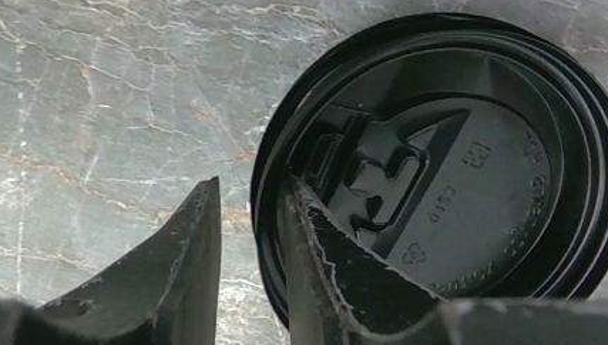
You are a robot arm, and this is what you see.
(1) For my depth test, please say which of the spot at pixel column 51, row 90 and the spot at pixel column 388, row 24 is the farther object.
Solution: In terms of distance to the camera, between the spot at pixel column 51, row 90 and the spot at pixel column 388, row 24 the larger belongs to the spot at pixel column 51, row 90.
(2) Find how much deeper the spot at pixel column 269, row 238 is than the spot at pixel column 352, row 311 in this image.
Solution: Along the optical axis, the spot at pixel column 269, row 238 is offset behind the spot at pixel column 352, row 311 by 8 cm.
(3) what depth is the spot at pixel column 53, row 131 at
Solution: The spot at pixel column 53, row 131 is at a depth of 18 cm.
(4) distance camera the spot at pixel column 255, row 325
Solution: The picture puts the spot at pixel column 255, row 325 at a depth of 20 cm.
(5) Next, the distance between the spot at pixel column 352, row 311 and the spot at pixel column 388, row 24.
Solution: Measured point to point, the spot at pixel column 352, row 311 and the spot at pixel column 388, row 24 are 9 cm apart.
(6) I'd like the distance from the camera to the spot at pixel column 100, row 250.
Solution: The depth at the spot at pixel column 100, row 250 is 19 cm.
